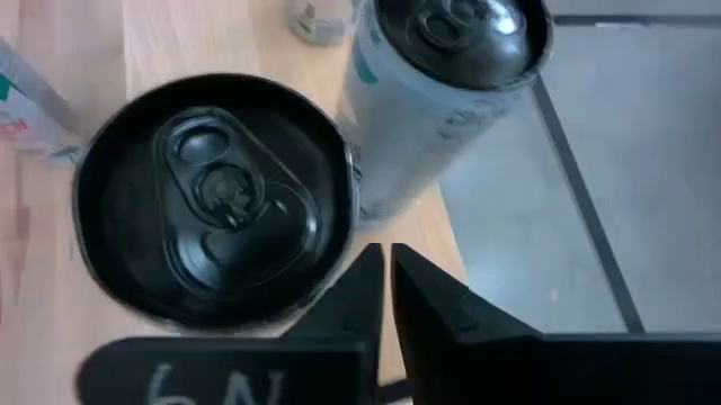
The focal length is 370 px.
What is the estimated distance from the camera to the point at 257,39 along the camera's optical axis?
274mm

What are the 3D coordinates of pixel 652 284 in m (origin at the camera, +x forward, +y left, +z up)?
(1.411, -1.145, -0.327)

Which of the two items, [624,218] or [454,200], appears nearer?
[454,200]

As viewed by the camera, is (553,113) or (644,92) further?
(644,92)

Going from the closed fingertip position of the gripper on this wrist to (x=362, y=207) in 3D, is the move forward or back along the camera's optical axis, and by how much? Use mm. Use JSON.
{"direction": "forward", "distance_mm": 87}

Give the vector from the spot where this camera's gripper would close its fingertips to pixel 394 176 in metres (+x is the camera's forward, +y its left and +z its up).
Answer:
(0.042, -0.004, 0.028)

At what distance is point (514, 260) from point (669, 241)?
0.72 meters

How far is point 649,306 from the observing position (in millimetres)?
1376

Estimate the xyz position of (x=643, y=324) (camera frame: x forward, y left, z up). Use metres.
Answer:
(1.348, -1.061, -0.464)

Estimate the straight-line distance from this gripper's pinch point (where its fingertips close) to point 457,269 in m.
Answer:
0.15

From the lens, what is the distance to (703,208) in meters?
1.58

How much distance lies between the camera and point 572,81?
5.557 feet

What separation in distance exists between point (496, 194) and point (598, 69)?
3.058 feet

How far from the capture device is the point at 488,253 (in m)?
1.34

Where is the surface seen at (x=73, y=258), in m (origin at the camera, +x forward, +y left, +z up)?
(0.333, 0.261, -0.053)

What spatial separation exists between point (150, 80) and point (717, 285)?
203.6 centimetres

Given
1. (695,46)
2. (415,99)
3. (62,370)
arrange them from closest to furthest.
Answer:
(415,99)
(62,370)
(695,46)

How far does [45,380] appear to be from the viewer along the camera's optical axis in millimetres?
300

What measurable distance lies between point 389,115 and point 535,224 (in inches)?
57.79

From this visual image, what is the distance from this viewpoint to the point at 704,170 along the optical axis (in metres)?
1.65

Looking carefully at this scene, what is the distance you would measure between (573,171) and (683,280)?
0.59m

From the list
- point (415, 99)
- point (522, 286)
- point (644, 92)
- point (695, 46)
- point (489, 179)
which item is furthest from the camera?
point (695, 46)

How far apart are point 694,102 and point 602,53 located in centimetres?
51.6

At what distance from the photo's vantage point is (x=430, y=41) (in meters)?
0.10

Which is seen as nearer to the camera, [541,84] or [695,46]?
[541,84]

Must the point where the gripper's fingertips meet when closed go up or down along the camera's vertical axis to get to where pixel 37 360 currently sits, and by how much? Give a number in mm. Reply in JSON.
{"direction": "down", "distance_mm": 116}

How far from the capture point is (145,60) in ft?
0.83
